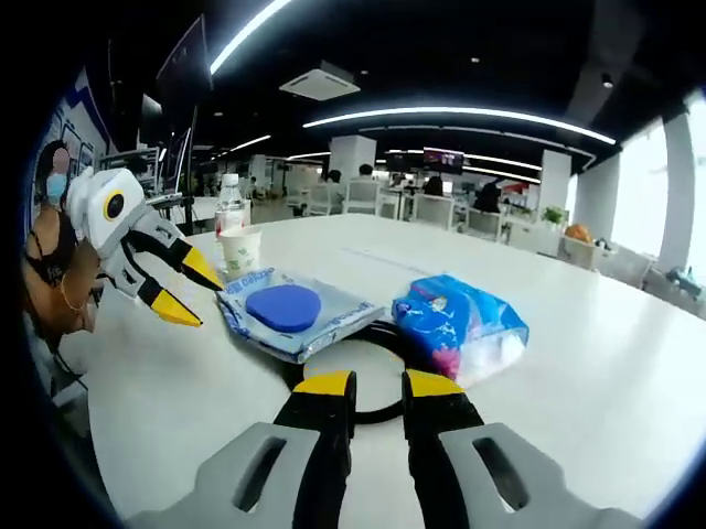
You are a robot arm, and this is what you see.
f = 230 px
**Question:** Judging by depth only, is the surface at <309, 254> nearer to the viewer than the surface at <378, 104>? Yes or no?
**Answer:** Yes.

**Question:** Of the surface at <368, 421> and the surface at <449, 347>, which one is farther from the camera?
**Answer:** The surface at <449, 347>.

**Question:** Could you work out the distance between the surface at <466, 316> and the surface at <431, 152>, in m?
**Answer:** 3.442 metres.

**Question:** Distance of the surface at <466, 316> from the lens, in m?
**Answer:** 0.212 metres.

